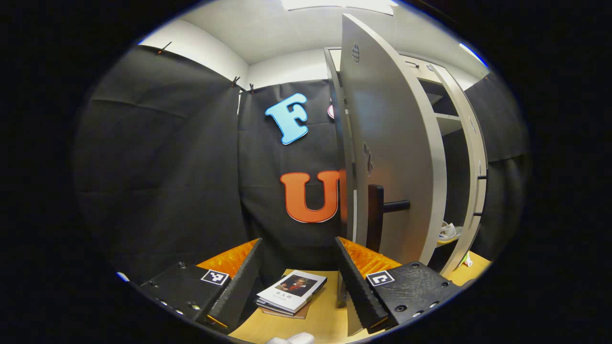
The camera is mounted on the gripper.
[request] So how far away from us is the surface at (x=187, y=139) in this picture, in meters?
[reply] 0.537 meters
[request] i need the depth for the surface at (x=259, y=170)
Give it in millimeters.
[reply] 874 millimeters
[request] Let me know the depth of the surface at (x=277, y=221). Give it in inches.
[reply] 33.4 inches
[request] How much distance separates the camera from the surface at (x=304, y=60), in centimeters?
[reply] 128.4 centimeters
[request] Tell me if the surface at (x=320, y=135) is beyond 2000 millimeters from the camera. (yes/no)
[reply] no
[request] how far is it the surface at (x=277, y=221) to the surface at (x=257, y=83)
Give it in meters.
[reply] 1.562 meters
